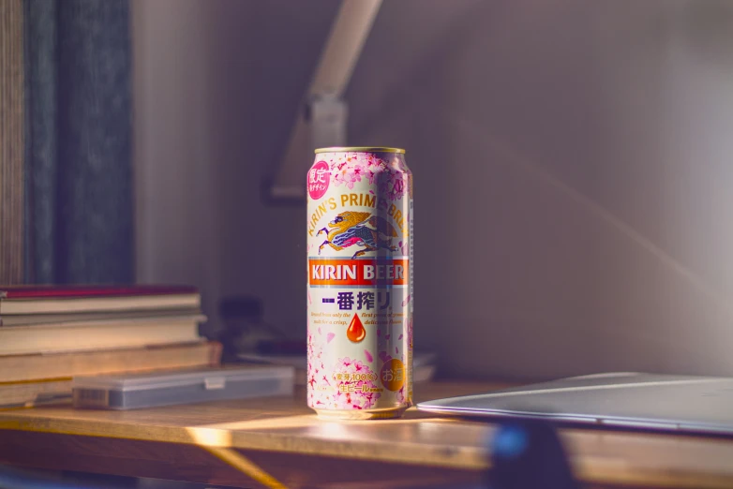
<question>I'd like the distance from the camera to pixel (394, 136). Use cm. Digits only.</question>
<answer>126.9</answer>
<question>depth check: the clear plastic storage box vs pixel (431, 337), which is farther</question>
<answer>pixel (431, 337)</answer>
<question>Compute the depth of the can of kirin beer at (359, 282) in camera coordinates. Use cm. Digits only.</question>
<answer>90.3</answer>
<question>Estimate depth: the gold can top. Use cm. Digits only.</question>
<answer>90.5</answer>
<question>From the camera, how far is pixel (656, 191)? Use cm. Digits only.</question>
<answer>110.9</answer>
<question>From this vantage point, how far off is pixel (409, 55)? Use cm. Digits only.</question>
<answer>125.5</answer>
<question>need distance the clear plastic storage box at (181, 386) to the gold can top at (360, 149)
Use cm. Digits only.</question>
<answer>23.3</answer>
